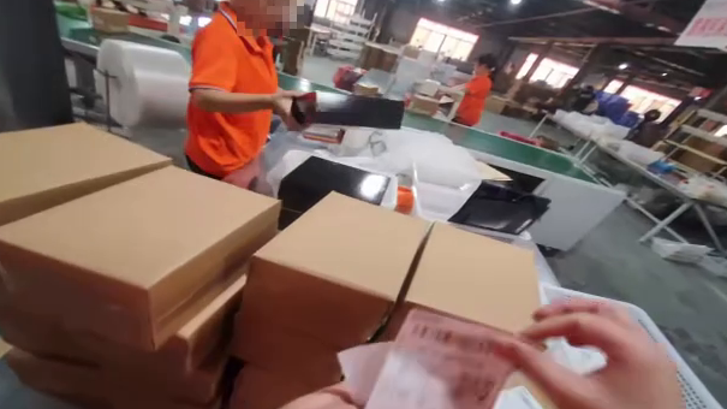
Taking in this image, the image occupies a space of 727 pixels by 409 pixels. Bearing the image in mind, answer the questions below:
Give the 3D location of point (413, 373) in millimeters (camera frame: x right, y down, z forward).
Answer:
(31, 143, 227)

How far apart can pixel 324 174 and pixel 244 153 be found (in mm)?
578

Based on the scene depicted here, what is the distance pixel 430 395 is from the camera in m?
0.221

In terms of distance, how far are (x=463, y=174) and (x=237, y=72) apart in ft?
3.370

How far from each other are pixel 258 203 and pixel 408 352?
10.45 inches

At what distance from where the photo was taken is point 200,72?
3.789 feet

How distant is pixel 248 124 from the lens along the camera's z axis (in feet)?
4.383

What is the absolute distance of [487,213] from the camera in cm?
120.1

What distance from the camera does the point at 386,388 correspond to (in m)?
0.223

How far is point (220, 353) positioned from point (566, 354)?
0.389 meters

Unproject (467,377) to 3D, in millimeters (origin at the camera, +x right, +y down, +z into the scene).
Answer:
(66, 146, 225)

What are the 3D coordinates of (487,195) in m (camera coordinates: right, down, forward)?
(0.363, -0.032, 1.118)

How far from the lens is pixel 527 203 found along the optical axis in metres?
1.153

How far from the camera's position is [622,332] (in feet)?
0.627

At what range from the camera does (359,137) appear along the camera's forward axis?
6.837 ft

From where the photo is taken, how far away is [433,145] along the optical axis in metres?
2.002
